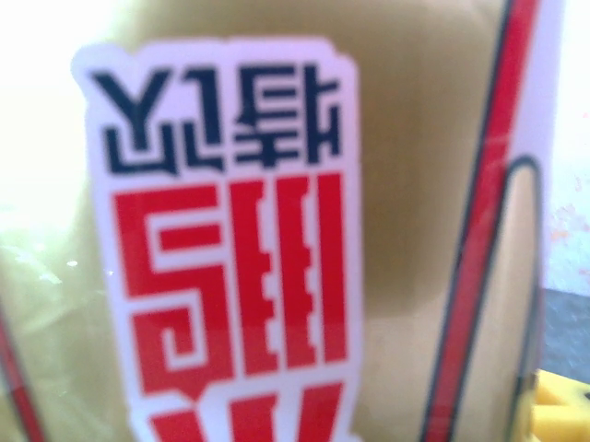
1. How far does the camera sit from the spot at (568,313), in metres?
Around 0.419 metres.
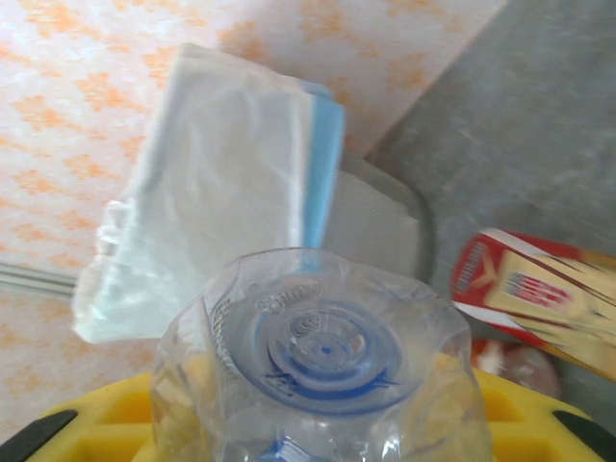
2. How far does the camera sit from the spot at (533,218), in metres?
Around 0.303 metres.
